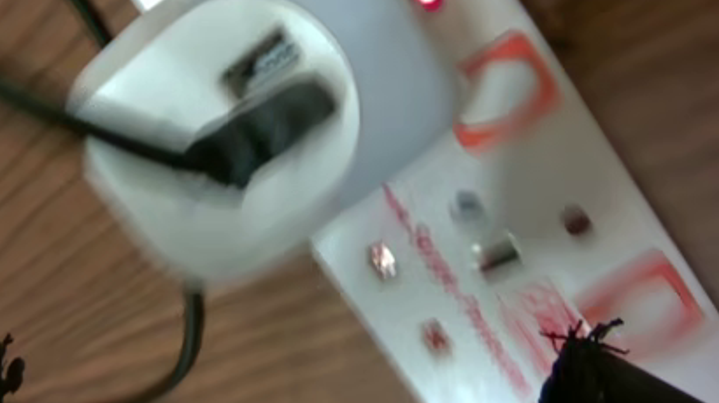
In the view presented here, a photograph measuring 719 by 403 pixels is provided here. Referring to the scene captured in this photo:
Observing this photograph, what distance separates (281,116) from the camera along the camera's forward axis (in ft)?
0.272

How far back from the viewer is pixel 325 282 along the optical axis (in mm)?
167

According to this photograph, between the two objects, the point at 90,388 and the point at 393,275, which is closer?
the point at 393,275

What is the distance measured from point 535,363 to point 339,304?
0.057 m

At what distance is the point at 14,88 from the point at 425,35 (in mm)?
142

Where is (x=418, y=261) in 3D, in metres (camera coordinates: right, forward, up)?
(0.012, 0.129, -0.013)

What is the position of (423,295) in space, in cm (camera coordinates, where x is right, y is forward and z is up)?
(1.4, 13.2, -2.1)

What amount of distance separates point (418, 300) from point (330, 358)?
0.184 ft

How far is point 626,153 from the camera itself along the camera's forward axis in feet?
0.451

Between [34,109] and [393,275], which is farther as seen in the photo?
[34,109]

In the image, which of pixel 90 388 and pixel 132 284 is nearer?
pixel 132 284

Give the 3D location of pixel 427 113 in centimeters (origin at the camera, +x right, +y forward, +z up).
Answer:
(1.0, 8.8, 1.4)

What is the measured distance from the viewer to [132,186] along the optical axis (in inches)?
3.77

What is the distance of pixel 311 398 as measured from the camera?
18.6 cm

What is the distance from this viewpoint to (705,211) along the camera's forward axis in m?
0.140

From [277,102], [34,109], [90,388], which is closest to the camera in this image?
[277,102]

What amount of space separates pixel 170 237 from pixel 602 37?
3.94 inches

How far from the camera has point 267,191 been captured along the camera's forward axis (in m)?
0.093

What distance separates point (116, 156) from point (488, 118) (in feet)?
0.232

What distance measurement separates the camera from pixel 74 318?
19.4 centimetres

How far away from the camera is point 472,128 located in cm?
11.6

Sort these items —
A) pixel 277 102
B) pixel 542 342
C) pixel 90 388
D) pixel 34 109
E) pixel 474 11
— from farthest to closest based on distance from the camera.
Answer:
pixel 90 388 → pixel 34 109 → pixel 542 342 → pixel 474 11 → pixel 277 102

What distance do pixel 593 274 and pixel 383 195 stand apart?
4.5 centimetres
